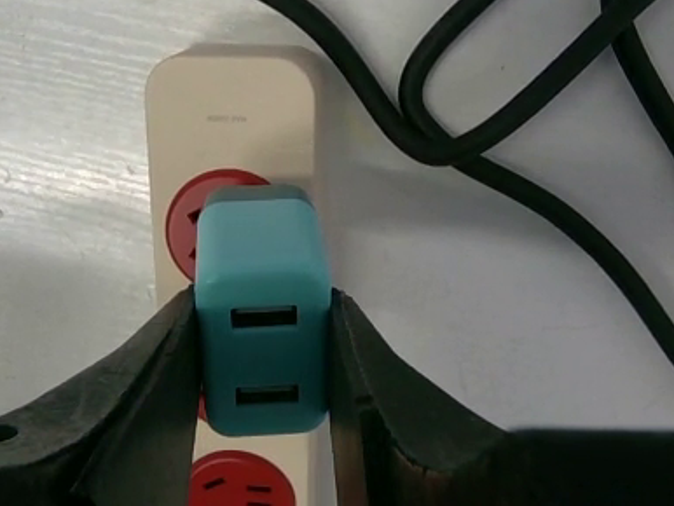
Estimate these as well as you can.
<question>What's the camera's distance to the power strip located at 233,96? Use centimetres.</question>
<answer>17.4 centimetres</answer>
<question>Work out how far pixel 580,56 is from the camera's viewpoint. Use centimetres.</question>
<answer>18.0 centimetres</answer>
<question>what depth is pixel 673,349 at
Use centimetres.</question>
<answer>21.1 centimetres</answer>
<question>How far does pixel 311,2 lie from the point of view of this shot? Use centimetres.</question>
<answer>18.9 centimetres</answer>
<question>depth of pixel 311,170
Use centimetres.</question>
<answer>18.1 centimetres</answer>
